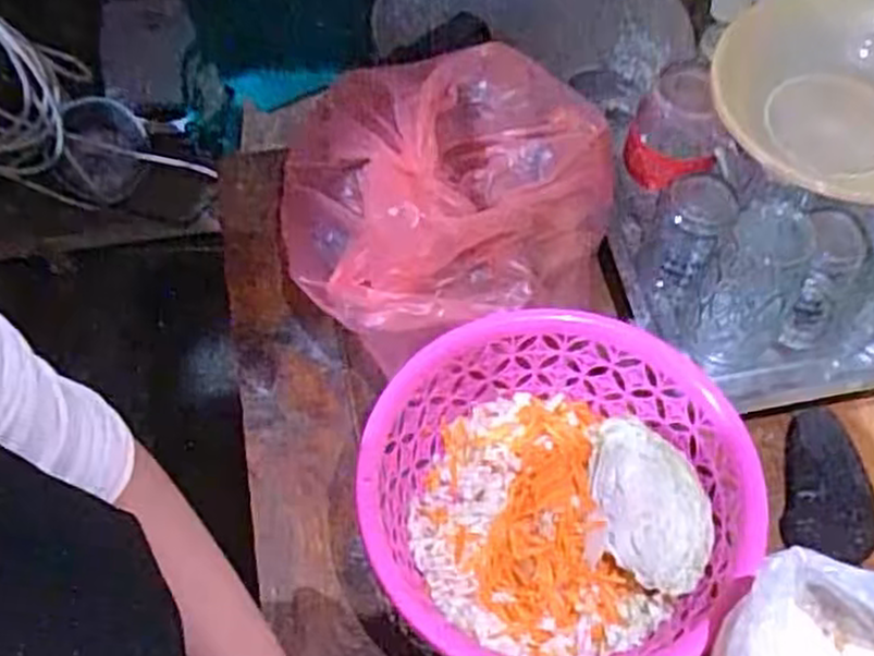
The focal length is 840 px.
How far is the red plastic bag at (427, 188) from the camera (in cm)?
66.9
